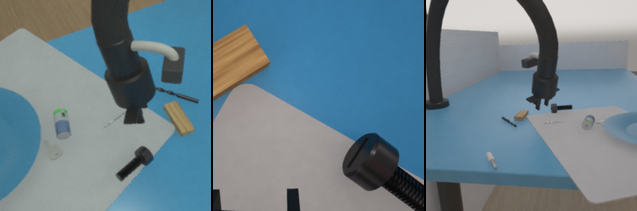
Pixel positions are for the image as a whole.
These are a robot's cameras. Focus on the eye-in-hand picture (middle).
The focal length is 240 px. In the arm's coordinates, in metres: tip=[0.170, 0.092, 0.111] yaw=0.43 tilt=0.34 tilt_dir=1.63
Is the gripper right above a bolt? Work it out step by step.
Bolt: at (379, 167)
Going straight down, the gripper lands at: (254, 181)
Error right in the image ≈ 0.064 m
Error up in the image ≈ 0.012 m
Image right, in the arm's axes = (cos(yaw), sin(yaw)) = (cos(0.43), sin(0.43)) = (0.909, 0.417)
Image up, in the arm's axes = (-sin(yaw), cos(yaw)) = (-0.417, 0.909)
Move = error right · image right + error up · image up = 0.064 · (0.909, 0.417) + 0.012 · (-0.417, 0.909) = (0.053, 0.038) m
Target = tip + move = (0.170, 0.092) + (0.053, 0.038) = (0.223, 0.130) m
Distance to move = √(0.053² + 0.038²) = 0.065 m
Lined up (within 0.02 m)? 0.065 ≥ 0.02, so no
